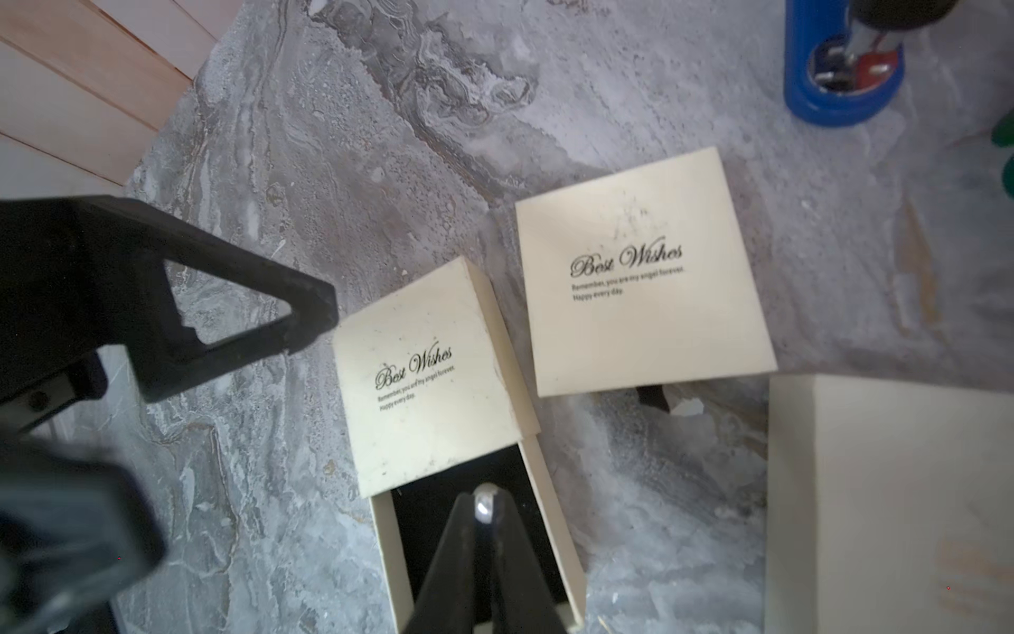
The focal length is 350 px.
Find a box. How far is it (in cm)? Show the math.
Location: (639, 280)
Endpoints: (602, 177), (658, 383)
Apparent size = sqrt((658 - 602)**2 + (383 - 177)**2) = 213 px
True size ~ 7.8 cm
Depth = focal length * true size / apparent size = 350 * 7.8 / 213 = 12.8 cm
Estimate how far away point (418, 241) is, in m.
0.215
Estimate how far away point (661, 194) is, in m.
0.136
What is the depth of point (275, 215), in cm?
26.4
